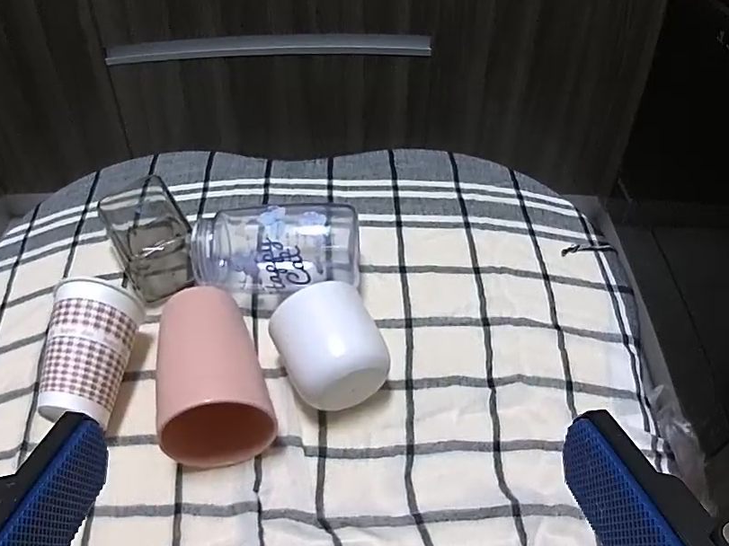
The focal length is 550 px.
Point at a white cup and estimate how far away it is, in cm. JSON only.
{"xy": [324, 331], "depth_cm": 34.3}
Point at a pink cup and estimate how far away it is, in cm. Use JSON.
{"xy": [218, 420], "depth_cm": 34.8}
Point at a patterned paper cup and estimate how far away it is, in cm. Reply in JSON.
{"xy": [93, 323], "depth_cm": 35.0}
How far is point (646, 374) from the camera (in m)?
0.38
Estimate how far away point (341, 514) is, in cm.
31.7
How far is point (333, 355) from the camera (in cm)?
33.5
